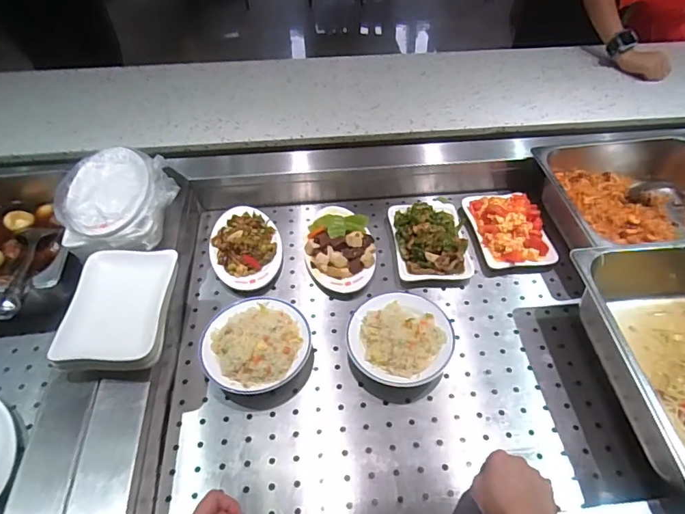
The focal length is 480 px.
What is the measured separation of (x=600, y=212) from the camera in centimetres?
79.8

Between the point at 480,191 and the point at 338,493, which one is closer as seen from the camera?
the point at 338,493

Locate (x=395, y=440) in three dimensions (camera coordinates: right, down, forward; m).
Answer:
(0.068, 0.232, 0.612)

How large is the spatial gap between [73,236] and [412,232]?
0.499m

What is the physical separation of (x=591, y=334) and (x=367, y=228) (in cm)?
38.0

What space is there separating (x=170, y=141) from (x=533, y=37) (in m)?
1.387

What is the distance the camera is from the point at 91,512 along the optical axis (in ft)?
1.653

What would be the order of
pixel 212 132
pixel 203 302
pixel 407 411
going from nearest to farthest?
pixel 407 411, pixel 203 302, pixel 212 132

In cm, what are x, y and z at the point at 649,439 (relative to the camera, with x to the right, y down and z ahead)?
(36.9, 21.8, 56.8)

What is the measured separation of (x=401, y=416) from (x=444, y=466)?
0.262 ft

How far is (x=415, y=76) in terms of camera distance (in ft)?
3.336

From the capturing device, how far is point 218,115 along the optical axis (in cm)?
93.8

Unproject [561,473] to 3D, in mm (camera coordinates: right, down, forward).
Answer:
(260, 257, 568)

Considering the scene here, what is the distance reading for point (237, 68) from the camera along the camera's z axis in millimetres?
1069

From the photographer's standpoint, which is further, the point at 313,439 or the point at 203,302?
the point at 203,302

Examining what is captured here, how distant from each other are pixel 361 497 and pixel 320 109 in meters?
0.685

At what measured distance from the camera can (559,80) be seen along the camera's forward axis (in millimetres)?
982

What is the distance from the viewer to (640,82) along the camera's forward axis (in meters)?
0.990

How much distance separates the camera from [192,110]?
950 mm

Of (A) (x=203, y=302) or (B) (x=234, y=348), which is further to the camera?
(A) (x=203, y=302)

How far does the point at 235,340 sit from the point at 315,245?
0.214 metres

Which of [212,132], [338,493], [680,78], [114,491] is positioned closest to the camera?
[114,491]

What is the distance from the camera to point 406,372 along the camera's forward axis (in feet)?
2.090
